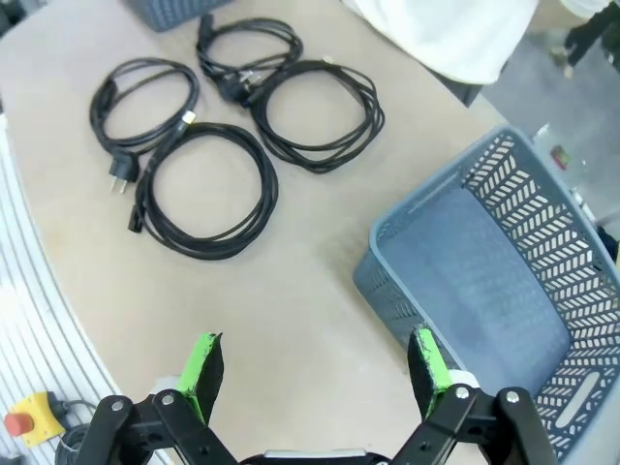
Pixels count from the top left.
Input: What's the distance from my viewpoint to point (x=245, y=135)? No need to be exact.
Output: Its depth is about 41 centimetres.
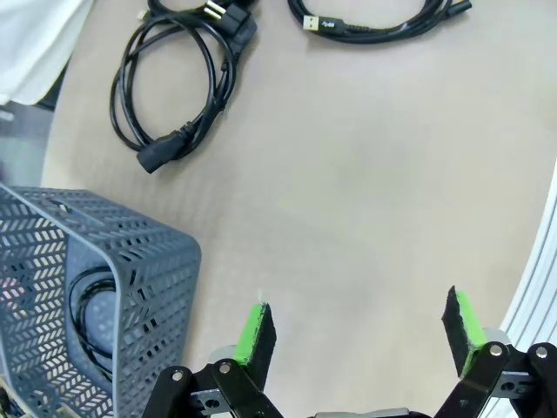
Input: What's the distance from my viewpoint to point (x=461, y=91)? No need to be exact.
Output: Its depth is about 23 centimetres.
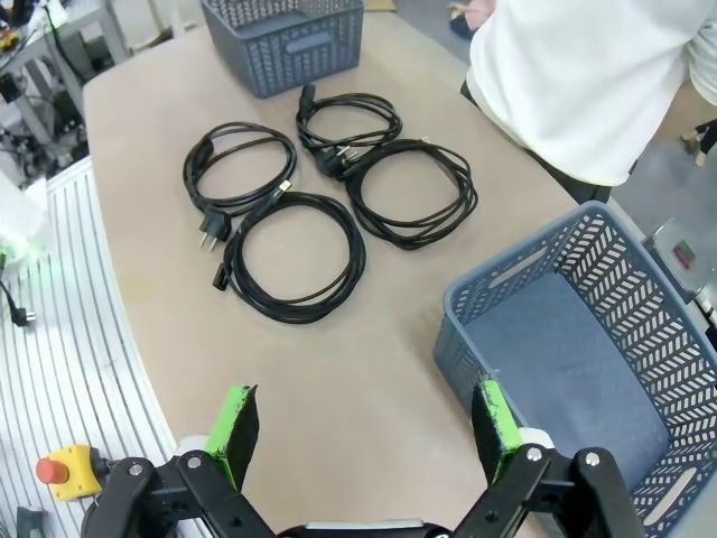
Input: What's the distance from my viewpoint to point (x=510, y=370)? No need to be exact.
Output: Its depth is about 41 centimetres.
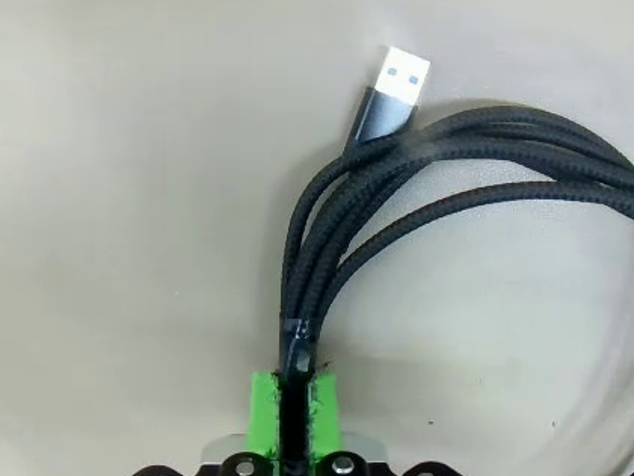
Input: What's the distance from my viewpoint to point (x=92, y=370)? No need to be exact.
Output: Its depth is about 17 centimetres.
